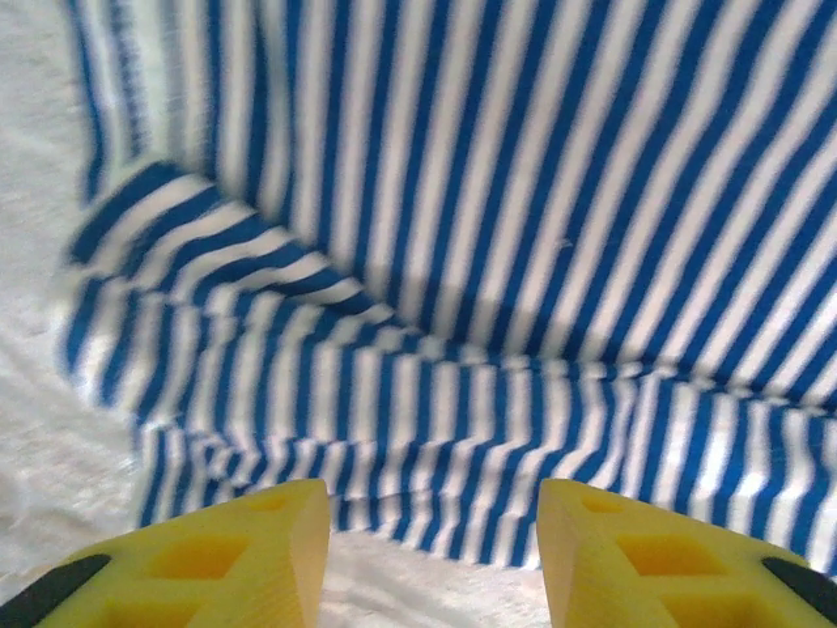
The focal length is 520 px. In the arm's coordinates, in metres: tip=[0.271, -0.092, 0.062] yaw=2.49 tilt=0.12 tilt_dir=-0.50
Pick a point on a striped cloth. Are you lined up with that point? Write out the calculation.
Striped cloth: pixel (432, 255)
Going straight down, the gripper lands at: (452, 373)
Offset right in the image ~ -0.006 m
Offset up in the image ~ 0.029 m
Image right, in the arm's axes = (cos(yaw), sin(yaw)) = (cos(2.49), sin(2.49)) = (-0.795, 0.606)
Image up, in the arm's axes = (-sin(yaw), cos(yaw)) = (-0.606, -0.795)
Move = offset right * image right + offset up * image up = -0.006 * (-0.795, 0.606) + 0.029 * (-0.606, -0.795) = (-0.013, -0.027) m
Goal = tip + move = (0.271, -0.092) + (-0.013, -0.027) = (0.258, -0.119) m
Distance to move = sqrt((-0.013)**2 + (-0.027)**2) = 0.030 m
Lined up (within 0.02 m)? 0.030 >= 0.02, so no
